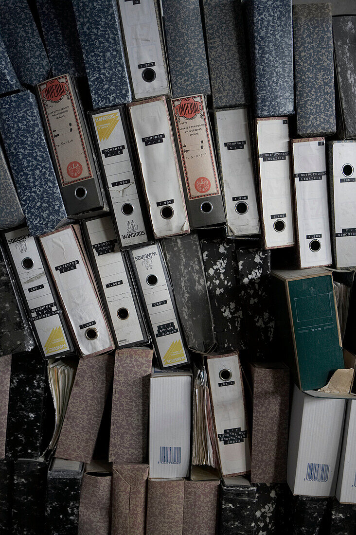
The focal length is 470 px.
The distance from the camera to the blue marbled file box seen at (314, 70) is 1165 mm.
The image puts the dusty file box seen at (120, 176) at a depth of 1189 mm.
From the viewpoint of this photo, the white cardboard box seen at (313, 444) is 1189 mm away.
The white cardboard box seen at (313, 444) and the dusty file box seen at (120, 176) are 828 mm apart.
Along the camera's viewing axis, the spot at (270, 339) is 1260 mm out.
The straight-line distance between the spot at (235, 164) and the blue marbled file box seen at (314, 70) is 293 mm.
